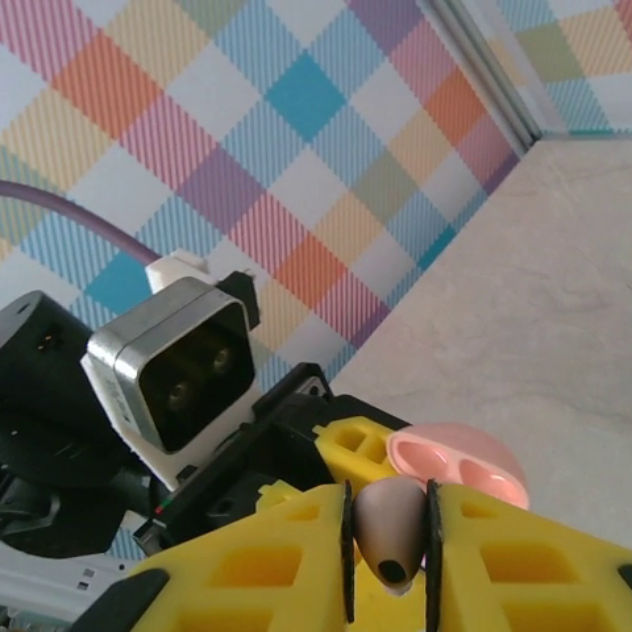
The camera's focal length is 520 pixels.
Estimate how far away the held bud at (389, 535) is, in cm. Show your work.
True size ≈ 1.7 cm
Edges: (389, 477), (389, 591)
Size in pixels = 591 - 477 = 114 px
Depth = focal length × true size / size in pixels = 520 × 1.7 / 114 = 7.8 cm
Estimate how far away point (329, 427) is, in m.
0.188
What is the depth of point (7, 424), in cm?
20.0
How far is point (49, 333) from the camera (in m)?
0.210
